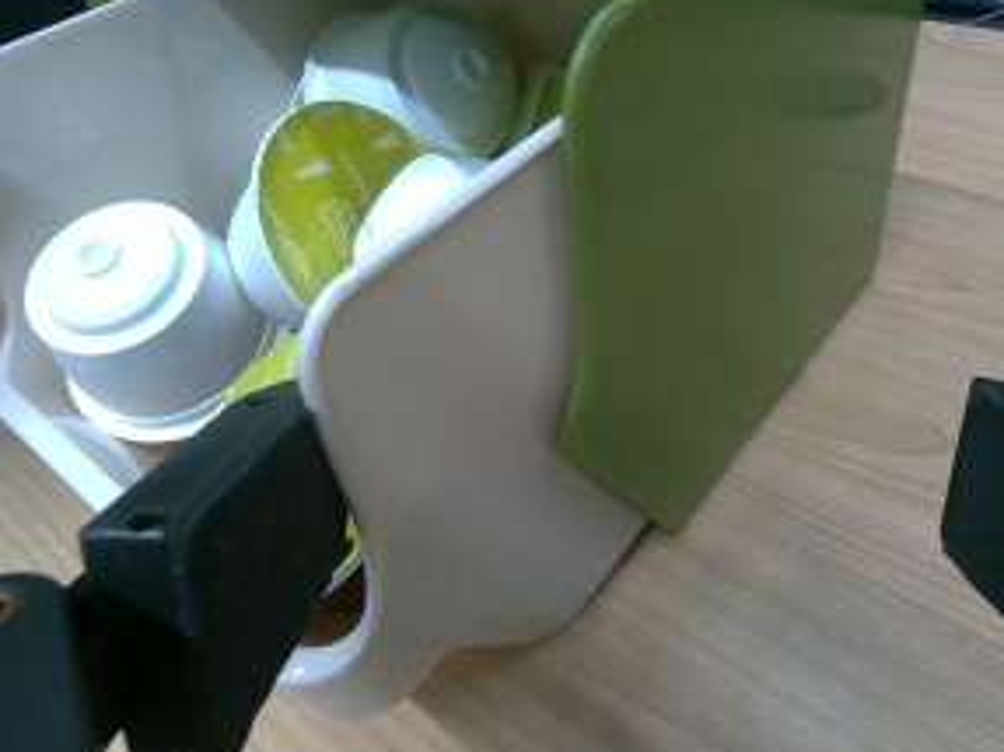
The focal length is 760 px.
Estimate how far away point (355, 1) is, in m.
0.202
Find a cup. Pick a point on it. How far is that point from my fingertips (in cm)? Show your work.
Where the fingertips would meet: pixel (629, 428), depth ≈ 11.2 cm
Cup: pixel (152, 327), depth ≈ 15.5 cm
Ahead = object depth - fingertip depth = 15.5 - 11.2 = 4.3 cm
Right of the fingertips ≈ -9.4 cm
Down from the fingertips ≈ -1.8 cm
Distance = sqrt(ahead^2 + right^2 + down^2) = sqrt(4.3^2 + (-9.4)^2 + (-1.8)^2) = 10.5 cm
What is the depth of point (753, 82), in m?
0.131
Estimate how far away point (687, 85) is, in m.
0.114
